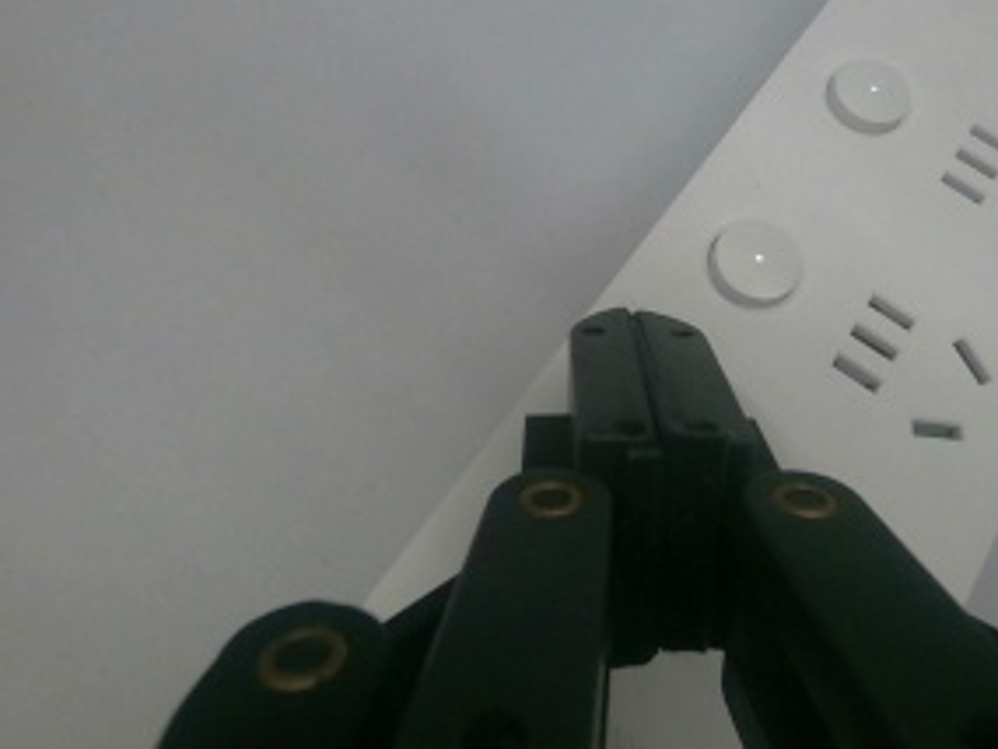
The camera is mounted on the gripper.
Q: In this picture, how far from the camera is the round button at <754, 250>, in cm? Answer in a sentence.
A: In this image, the depth of the round button at <754, 250> is roughly 12.7 cm.
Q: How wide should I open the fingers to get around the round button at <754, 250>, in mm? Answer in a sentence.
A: The breadth of the round button at <754, 250> is about 15 mm.
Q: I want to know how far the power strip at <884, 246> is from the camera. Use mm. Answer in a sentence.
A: The camera sees the power strip at <884, 246> at a depth of 130 mm.
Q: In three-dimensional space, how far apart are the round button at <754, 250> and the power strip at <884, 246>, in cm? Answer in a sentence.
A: The straight-line distance between the round button at <754, 250> and the power strip at <884, 246> is 2.4 cm.
